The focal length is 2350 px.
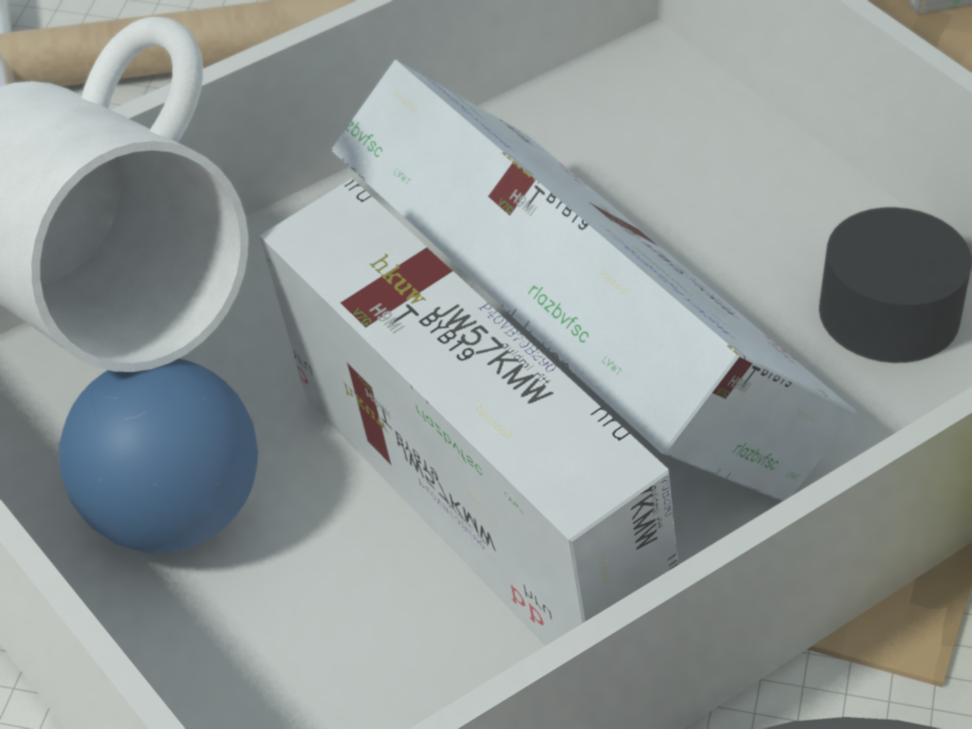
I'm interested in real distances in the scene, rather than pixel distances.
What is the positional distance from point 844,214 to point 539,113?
0.14m

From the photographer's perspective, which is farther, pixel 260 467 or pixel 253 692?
pixel 260 467

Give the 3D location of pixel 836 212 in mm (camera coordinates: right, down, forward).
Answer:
(139, -60, 930)

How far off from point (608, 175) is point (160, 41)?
8.90 inches

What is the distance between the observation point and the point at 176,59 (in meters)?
0.78

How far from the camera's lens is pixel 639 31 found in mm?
1013

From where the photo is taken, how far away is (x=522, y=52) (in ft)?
3.20

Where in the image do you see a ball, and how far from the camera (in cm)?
(159, 456), 76.3 cm

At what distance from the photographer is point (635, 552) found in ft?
2.38

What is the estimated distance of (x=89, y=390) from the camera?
2.568 feet

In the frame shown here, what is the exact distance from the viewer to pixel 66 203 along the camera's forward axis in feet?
2.78

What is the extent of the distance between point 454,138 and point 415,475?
122 millimetres

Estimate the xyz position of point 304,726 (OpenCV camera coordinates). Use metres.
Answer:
(-0.058, 0.117, 0.757)

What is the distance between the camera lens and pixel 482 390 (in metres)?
0.74

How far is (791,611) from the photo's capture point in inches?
29.86

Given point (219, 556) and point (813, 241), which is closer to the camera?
point (219, 556)

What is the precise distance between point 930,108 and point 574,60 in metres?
0.17

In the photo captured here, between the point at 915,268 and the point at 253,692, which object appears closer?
the point at 253,692
